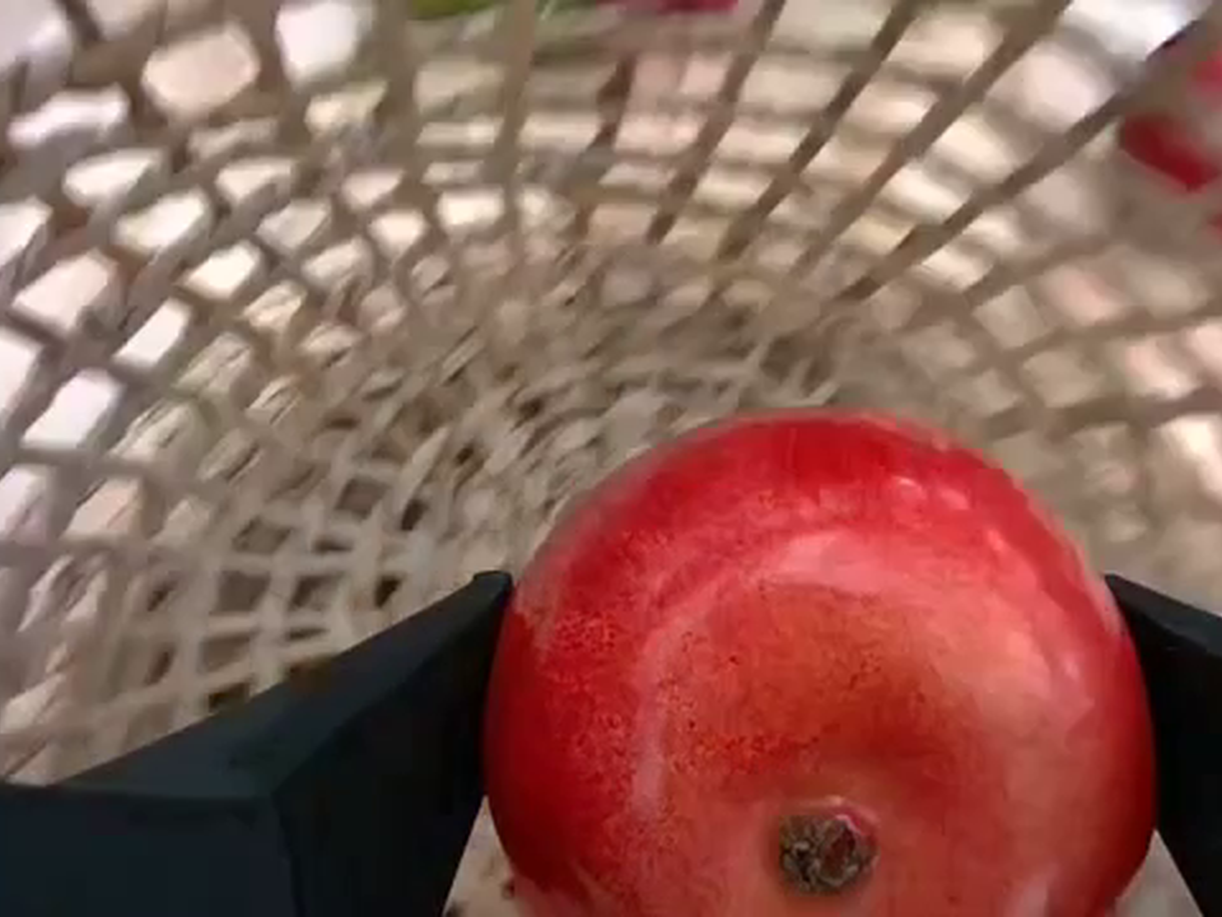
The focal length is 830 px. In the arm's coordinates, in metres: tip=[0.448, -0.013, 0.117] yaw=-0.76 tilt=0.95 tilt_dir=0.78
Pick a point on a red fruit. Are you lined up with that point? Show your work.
Red fruit: pixel (815, 727)
Going straight down, the gripper lands at: (810, 604)
Gap right in the image ≈ -0.004 m
Gap up in the image ≈ -0.023 m
Image right, in the arm's axes = (cos(yaw), sin(yaw)) = (cos(-0.76), sin(-0.76)) = (0.725, -0.689)
Image up, in the arm's axes = (-sin(yaw), cos(yaw)) = (0.689, 0.725)
Move = gap right · image right + gap up · image up = -0.004 · (0.725, -0.689) + (-0.023) · (0.689, 0.725) = (-0.019, -0.014) m
Goal = tip + move = (0.448, -0.013) + (-0.019, -0.014) = (0.429, -0.027) m
Length of the move = √((-0.019)² + (-0.014)²) = 0.024 m
Lined up (within 0.02 m)? 0.024 ≥ 0.02, so no
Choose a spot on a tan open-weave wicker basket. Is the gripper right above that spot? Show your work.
Tan open-weave wicker basket: pixel (350, 276)
Going straight down, the gripper lands at: (810, 604)
Gap right in the image ≈ -0.114 m
Gap up in the image ≈ 0.122 m
Image right, in the arm's axes = (cos(yaw), sin(yaw)) = (cos(-0.76), sin(-0.76)) = (0.725, -0.689)
Image up, in the arm's axes = (-sin(yaw), cos(yaw)) = (0.689, 0.725)
Move = gap right · image right + gap up · image up = -0.114 · (0.725, -0.689) + 0.122 · (0.689, 0.725) = (0.001, 0.167) m
Goal = tip + move = (0.448, -0.013) + (0.001, 0.167) = (0.449, 0.154) m
Length of the move = √(0.001² + 0.167²) = 0.167 m
Lined up (within 0.02 m)? 0.167 ≥ 0.02, so no
